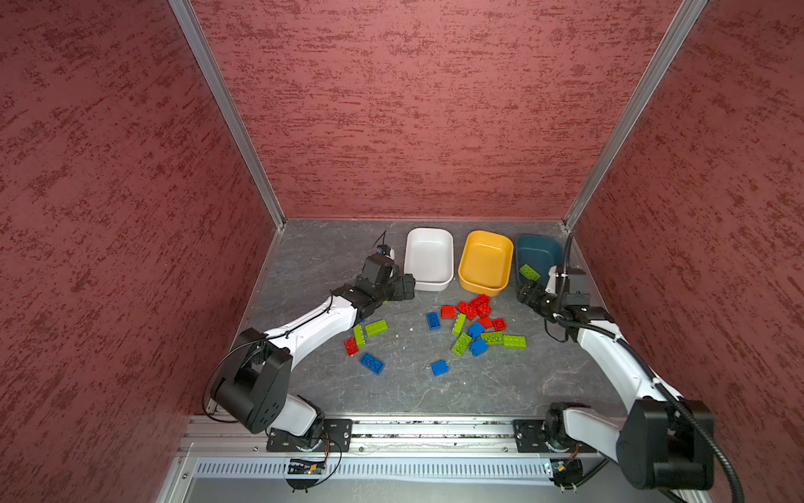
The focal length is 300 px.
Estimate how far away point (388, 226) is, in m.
1.222
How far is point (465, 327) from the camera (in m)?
0.942
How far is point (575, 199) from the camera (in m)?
1.192
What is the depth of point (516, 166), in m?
1.072
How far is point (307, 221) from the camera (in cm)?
124.5
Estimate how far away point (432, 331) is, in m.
0.935
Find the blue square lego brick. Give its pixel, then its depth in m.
(439, 367), 0.870 m
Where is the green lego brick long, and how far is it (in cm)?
(372, 330), 92.3 cm
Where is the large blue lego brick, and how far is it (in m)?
(372, 364), 0.859 m
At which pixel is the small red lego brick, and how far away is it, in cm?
(350, 345), 89.1 cm
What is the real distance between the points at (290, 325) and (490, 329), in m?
0.636
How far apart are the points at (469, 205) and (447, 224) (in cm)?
11.4
